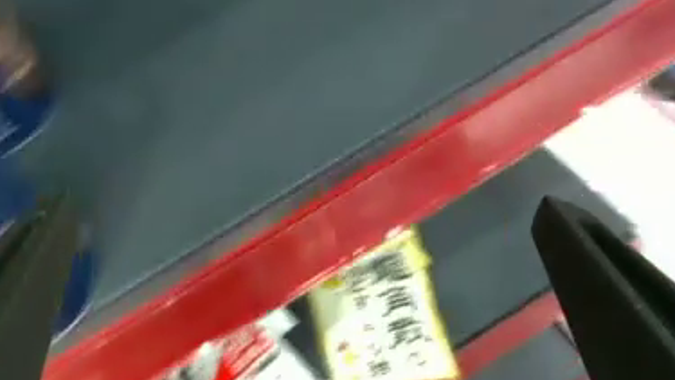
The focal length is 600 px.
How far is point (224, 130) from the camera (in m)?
0.299
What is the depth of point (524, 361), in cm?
98.2
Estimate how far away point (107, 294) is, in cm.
27.1
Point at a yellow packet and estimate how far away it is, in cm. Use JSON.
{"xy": [387, 353], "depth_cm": 62.2}
